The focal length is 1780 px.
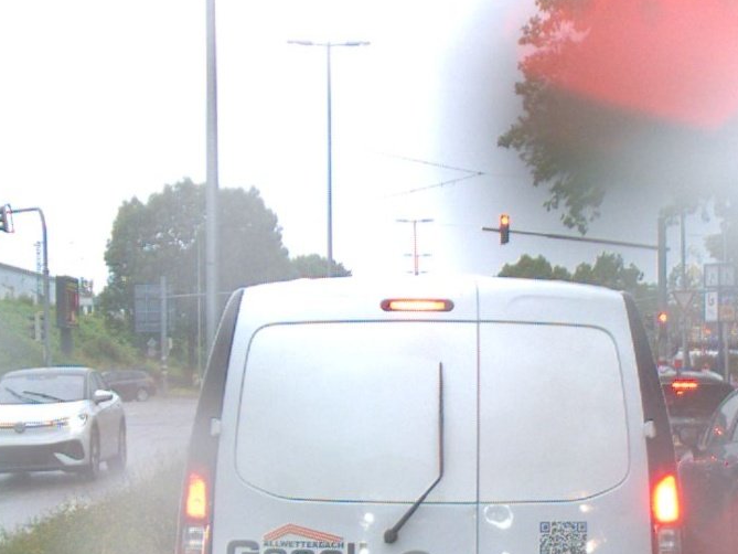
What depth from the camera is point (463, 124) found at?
18.5 ft

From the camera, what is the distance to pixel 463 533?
219 inches

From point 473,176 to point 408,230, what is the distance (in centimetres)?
26

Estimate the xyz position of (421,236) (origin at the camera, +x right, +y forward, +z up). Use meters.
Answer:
(0.17, 5.66, 0.12)

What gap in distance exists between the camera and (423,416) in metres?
5.59

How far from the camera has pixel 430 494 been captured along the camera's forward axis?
218 inches

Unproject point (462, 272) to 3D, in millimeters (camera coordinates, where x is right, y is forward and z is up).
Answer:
(302, 5696, 14)

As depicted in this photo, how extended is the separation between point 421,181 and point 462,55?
1.32 feet

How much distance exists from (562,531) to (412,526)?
1.56 ft

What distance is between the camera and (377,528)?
5547 millimetres

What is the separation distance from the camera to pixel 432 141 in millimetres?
5627

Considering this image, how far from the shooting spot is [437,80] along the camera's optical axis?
561cm

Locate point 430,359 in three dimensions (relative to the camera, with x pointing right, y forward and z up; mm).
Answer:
(197, 5599, -246)

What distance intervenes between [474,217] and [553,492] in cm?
86

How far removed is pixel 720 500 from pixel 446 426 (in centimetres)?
92

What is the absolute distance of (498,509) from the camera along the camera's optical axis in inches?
218

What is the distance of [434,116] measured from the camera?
224 inches
